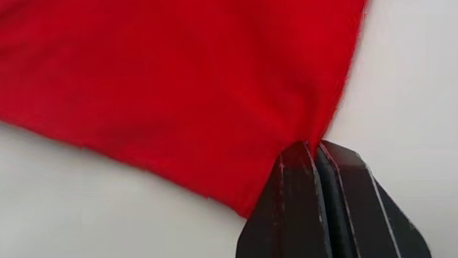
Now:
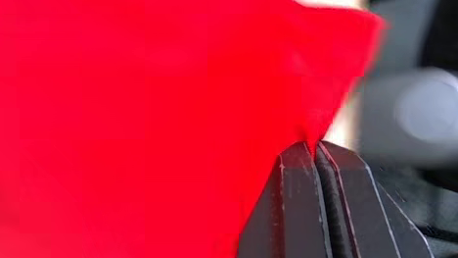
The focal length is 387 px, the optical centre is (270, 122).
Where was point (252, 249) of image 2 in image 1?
on the gripper
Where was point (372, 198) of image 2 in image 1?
on the gripper
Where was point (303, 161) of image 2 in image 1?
on the gripper
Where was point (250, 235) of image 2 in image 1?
on the gripper
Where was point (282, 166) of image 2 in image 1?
on the gripper
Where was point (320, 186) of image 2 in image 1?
on the gripper
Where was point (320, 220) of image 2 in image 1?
on the gripper
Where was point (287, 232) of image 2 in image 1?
on the gripper
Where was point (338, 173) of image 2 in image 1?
on the gripper
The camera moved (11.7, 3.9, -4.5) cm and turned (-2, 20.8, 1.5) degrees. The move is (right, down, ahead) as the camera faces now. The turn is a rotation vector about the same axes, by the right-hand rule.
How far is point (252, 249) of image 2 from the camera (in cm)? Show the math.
Match in image 1: it moves with the camera, so can't triangulate
Depth by eye ~ 6.2 cm
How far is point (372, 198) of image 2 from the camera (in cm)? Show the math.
Match in image 1: it moves with the camera, so can't triangulate
Depth by eye ~ 6.8 cm
